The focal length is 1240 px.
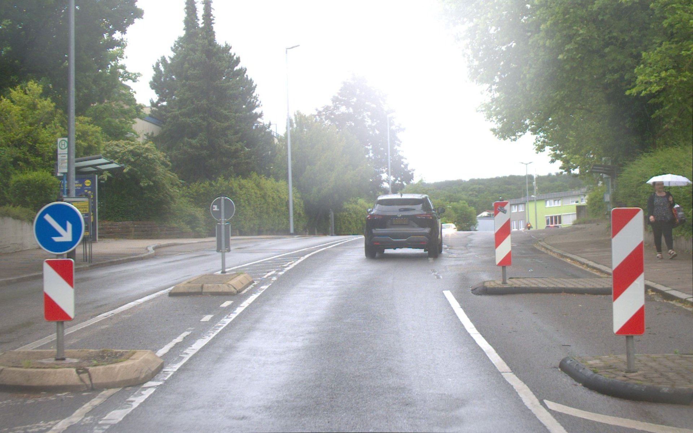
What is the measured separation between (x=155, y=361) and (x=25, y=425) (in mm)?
2298

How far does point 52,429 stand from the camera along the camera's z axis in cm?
813

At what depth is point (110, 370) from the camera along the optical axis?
9981mm

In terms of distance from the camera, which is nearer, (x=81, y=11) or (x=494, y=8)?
(x=81, y=11)

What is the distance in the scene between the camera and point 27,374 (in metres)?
9.82

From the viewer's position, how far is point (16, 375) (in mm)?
9769

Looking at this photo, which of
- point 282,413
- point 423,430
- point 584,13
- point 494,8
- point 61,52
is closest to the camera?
point 423,430

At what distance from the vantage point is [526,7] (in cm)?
3858

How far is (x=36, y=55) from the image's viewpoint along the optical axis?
32061mm

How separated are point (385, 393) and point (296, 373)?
0.98m

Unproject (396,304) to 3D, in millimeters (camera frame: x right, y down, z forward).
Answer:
(714, 1266, 17058)

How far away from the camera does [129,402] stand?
9624 millimetres

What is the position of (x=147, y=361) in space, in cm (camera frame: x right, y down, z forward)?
(-164, 123, 1026)

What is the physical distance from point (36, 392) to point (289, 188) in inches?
2531

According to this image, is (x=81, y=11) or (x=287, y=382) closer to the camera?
(x=287, y=382)

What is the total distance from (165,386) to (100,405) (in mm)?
556

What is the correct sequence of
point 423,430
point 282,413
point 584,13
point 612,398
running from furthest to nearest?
point 584,13 > point 612,398 > point 282,413 > point 423,430

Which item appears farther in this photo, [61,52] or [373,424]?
[61,52]

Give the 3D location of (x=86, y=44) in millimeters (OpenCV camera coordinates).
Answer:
(-6777, -4371, 32456)

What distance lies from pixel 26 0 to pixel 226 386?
861 inches

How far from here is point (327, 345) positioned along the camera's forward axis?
40.9ft

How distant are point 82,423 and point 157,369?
1.91 meters

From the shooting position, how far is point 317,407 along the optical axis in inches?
356
